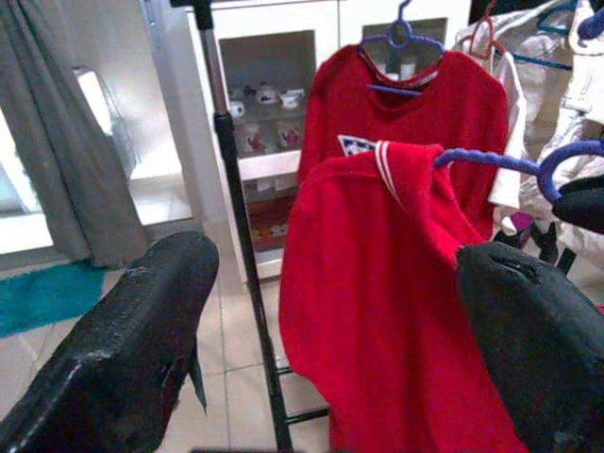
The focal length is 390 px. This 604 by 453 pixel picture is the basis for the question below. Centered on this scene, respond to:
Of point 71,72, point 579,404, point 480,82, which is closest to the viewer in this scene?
point 579,404

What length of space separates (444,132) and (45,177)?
116.3 cm

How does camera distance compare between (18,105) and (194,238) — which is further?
(18,105)

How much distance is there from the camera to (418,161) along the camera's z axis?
0.288m

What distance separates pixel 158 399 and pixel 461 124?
59.2 centimetres

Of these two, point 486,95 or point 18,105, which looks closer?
point 486,95

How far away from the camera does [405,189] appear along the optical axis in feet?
0.981

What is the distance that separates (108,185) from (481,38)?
43.92 inches

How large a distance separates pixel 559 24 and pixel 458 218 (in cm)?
53.4

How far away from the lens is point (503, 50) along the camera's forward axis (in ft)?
1.925

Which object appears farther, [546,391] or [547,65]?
[547,65]

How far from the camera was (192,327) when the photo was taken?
0.273ft

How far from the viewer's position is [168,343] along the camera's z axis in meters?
0.070

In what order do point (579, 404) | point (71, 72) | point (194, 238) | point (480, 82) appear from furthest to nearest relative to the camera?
point (71, 72), point (480, 82), point (194, 238), point (579, 404)

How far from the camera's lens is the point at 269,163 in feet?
3.613

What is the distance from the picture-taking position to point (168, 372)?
70 millimetres

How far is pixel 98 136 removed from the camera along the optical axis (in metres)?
1.156

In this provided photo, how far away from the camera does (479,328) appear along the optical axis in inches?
3.52

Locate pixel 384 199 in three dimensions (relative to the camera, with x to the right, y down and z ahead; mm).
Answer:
(67, -24, 338)

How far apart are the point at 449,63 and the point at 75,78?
3.352ft

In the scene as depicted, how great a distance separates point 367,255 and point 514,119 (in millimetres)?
339

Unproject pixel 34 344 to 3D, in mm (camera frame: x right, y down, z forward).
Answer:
(-836, 358, 1167)

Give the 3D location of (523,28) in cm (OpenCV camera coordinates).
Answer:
(35.4, -32.8, 63.4)
